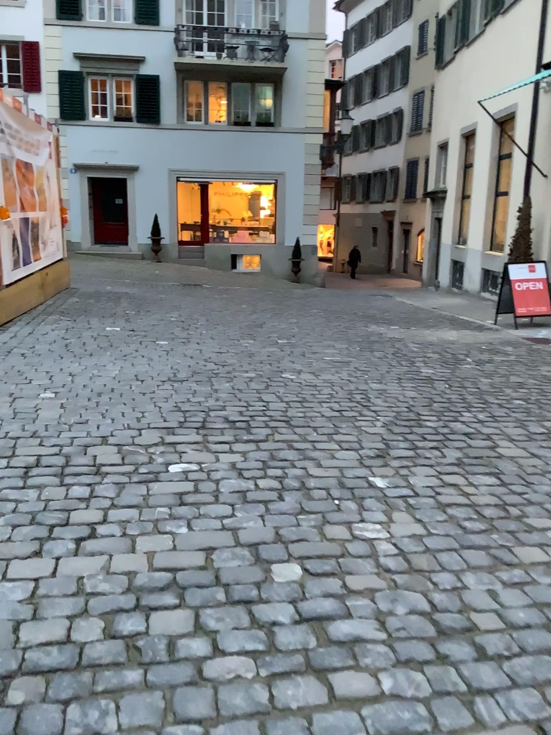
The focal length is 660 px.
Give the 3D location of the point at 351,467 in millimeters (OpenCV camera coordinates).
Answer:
(407, 537, 3565)

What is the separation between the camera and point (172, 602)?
226 cm

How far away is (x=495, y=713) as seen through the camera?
1.81 meters

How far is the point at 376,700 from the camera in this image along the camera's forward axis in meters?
1.84

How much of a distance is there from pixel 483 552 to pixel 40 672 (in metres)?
1.69

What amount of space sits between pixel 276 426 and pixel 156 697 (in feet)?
7.92

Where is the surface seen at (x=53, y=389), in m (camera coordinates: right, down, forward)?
(-1.55, 0.15, 4.65)

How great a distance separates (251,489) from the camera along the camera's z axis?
3226 mm

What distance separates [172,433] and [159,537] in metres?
1.27

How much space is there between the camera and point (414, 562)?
8.50ft

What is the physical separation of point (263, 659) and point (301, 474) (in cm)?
150

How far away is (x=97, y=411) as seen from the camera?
4230 millimetres

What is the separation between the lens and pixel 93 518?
9.28ft

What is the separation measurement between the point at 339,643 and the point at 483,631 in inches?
19.1

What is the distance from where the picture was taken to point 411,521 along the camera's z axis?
295 centimetres

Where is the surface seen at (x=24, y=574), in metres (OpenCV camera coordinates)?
(-0.88, 0.73, 2.38)

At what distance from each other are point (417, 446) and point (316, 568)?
163 centimetres

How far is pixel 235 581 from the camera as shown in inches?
94.8
